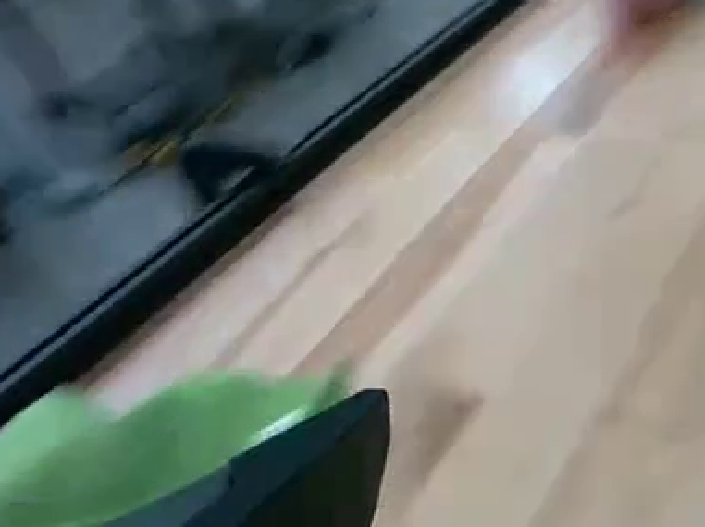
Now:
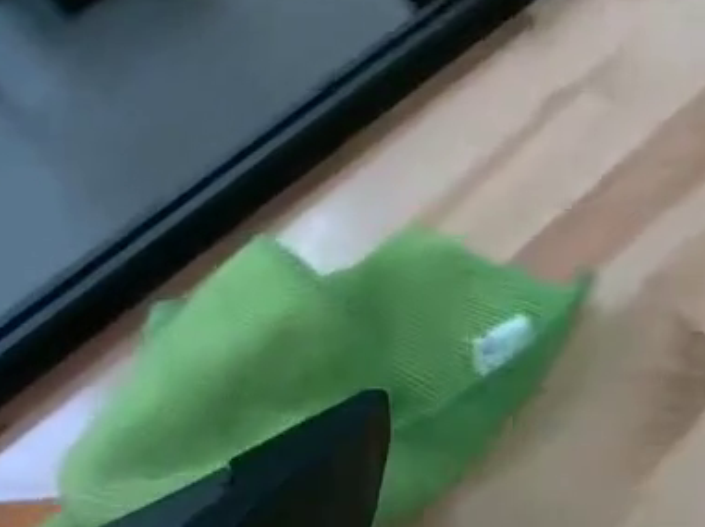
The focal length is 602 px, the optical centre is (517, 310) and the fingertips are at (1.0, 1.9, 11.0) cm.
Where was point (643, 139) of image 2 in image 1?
[385, 267]
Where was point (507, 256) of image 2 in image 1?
[288, 370]
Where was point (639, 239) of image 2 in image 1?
[388, 335]
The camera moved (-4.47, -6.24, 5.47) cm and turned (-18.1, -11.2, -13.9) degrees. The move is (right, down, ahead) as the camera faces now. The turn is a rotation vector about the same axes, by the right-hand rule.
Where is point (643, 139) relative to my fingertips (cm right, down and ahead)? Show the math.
In image 1: (385, 267)
Lens distortion: small
Without the rotation = (385, 267) rotated by (18.1, 11.2, 13.9) degrees = (538, 50)
Parallax in x = 538 - 643 = -105 px
Pixels from centre = 538 - 517 = 21 px
Depth = (focal length * move right - pixels from centre * move ahead) / parallax = (602 * (-4.47) - 21 * 5.47) / (-105) = (-2690.94 - 114.87) / (-105) = -2805.81 / (-105) = 26.7 cm
Right of the camera = (x - centre x) * depth / focal length = (643 - 517) * 26.7 / 602 = 5.6 cm
Down from the camera = (y - centre y) * depth / focal length = (139 - 310) * 26.7 / 602 = -7.6 cm
From the fingertips = (right, down, depth) - fingertips = (5.6, -7.6, 26.7) - (1.0, 1.9, 11.0) = (4.6, -9.5, 15.7) cm
Is that point where the fingertips would close? no
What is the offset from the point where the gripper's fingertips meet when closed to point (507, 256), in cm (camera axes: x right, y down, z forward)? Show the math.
In image 1: (288, 370)
Lens distortion: small
Without the rotation = (288, 370) rotated by (18.1, 11.2, 13.9) degrees = (425, 139)
Parallax in y = 139 - 256 = -117 px
Pixels from centre = 139 - 310 = -171 px
Depth = (focal length * move down - pixels from centre * move ahead) / parallax = (602 * (-6.24) - (-171) * 5.47) / (-117) = (-3756.48 - (-935.37)) / (-117) = -2821.11 / (-117) = 24.1 cm
Right of the camera = (x - centre x) * depth / focal length = (507 - 517) * 24.1 / 602 = -0.4 cm
Down from the camera = (y - centre y) * depth / focal length = (256 - 310) * 24.1 / 602 = -2.2 cm
From the fingertips = (right, down, depth) - fingertips = (-0.4, -2.2, 24.1) - (1.0, 1.9, 11.0) = (-1.4, -4.1, 13.1) cm
Is that point where the fingertips would close? no
